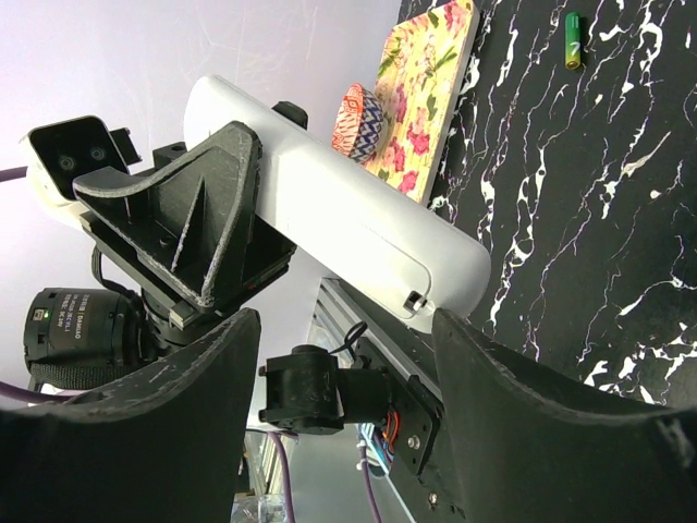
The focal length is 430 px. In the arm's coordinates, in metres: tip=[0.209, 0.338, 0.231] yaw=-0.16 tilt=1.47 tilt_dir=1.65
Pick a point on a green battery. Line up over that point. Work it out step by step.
Green battery: pixel (572, 19)
Where the gripper would land: (406, 329)
Gap right in the image ~ 0.003 m
Gap up in the image ~ 0.272 m
Image right, in the arm's axes = (cos(yaw), sin(yaw)) = (cos(-0.16), sin(-0.16)) = (0.987, -0.159)
Image up, in the arm's axes = (-sin(yaw), cos(yaw)) = (0.159, 0.987)
Move = gap right * image right + gap up * image up = 0.003 * (0.987, -0.159) + 0.272 * (0.159, 0.987) = (0.046, 0.268) m
Target = tip + move = (0.209, 0.338) + (0.046, 0.268) = (0.255, 0.606) m
Distance to move = sqrt(0.046**2 + 0.268**2) = 0.272 m
Lined up before moving (within 0.02 m)? 0.272 >= 0.02, so no
